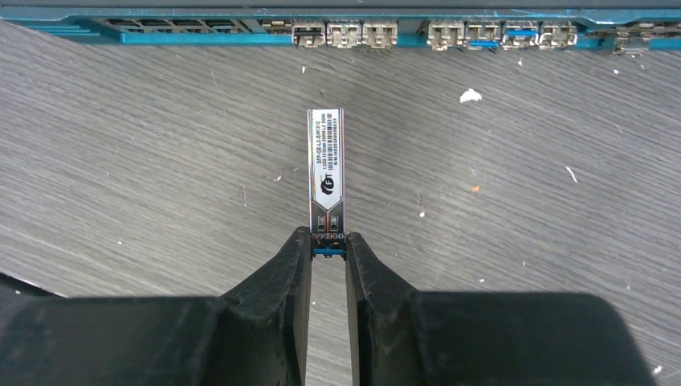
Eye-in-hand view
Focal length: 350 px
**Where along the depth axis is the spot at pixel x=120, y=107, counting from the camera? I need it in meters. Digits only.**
0.180

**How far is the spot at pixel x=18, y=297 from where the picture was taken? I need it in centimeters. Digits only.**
20.5

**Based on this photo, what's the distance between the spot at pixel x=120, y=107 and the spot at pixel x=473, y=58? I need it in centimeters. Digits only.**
18.1

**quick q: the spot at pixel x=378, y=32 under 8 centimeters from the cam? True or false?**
false

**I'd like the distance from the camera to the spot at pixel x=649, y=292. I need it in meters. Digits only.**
0.184

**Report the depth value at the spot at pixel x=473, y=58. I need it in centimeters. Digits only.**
16.6

